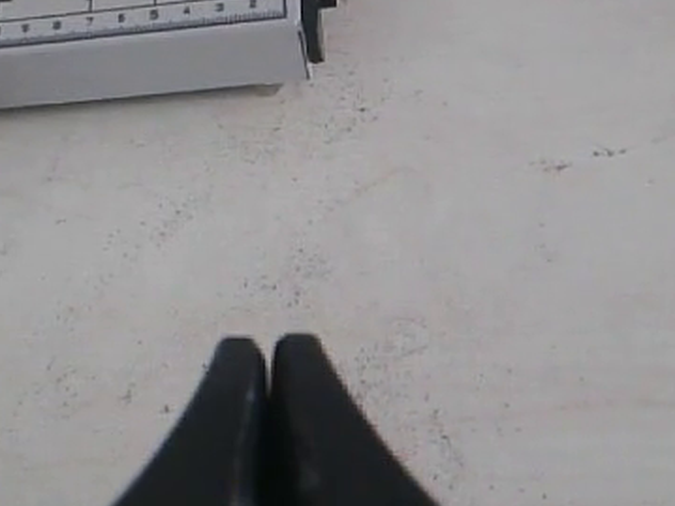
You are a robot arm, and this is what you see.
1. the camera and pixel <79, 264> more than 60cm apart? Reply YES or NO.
NO
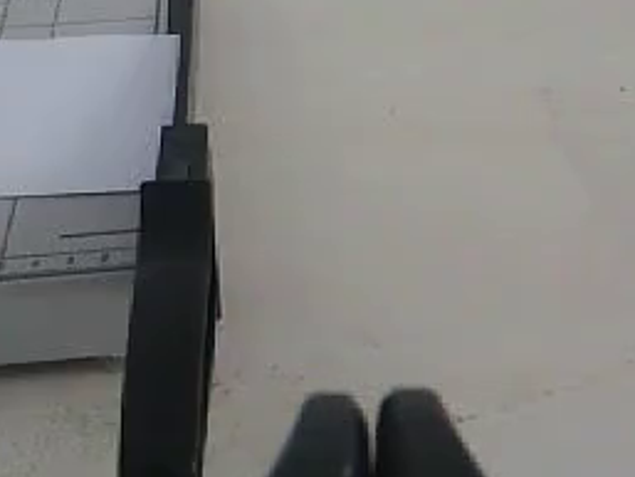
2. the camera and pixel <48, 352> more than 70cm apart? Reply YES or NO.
NO
